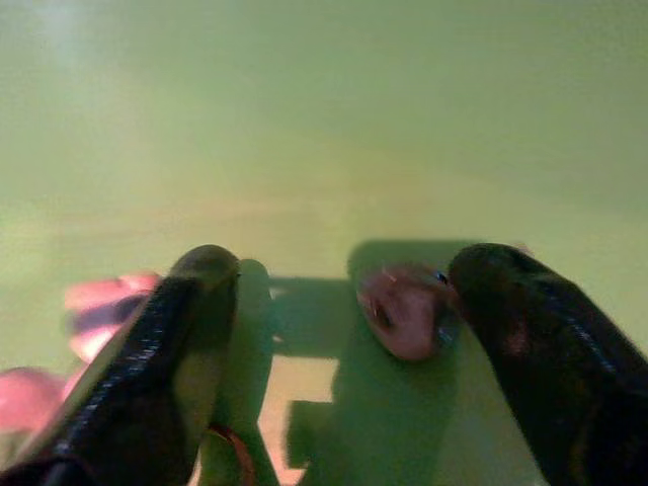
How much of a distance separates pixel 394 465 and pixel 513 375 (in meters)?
0.037

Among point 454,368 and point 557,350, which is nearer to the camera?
point 557,350

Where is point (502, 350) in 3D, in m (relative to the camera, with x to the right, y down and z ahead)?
(0.035, 0.022, 0.082)

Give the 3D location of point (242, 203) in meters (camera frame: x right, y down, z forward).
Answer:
(-0.026, -0.012, 0.127)

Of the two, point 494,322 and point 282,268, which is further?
point 282,268

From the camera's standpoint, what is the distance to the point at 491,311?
0.085m

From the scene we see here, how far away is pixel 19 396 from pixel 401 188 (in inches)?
4.39

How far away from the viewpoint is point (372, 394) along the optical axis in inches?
4.01

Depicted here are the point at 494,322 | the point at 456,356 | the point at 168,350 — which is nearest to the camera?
the point at 168,350

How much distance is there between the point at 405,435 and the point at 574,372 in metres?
0.047

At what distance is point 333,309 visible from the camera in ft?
0.370

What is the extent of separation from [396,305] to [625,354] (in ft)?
0.160

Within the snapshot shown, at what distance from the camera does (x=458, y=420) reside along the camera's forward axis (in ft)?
0.319

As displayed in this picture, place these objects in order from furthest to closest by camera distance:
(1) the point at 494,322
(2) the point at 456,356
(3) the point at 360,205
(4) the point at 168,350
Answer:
(3) the point at 360,205 → (2) the point at 456,356 → (1) the point at 494,322 → (4) the point at 168,350

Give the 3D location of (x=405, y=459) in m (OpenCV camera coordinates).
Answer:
(0.019, 0.051, 0.095)

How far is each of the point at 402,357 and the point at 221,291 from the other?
4.8 cm

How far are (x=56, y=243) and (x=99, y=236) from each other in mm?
12

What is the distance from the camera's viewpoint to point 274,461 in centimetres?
9.5

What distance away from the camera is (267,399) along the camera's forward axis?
10.1 centimetres

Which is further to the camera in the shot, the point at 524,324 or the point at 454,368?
the point at 454,368

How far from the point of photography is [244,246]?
0.398 ft

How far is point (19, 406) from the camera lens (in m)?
0.087

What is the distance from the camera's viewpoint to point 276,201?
12.8 centimetres
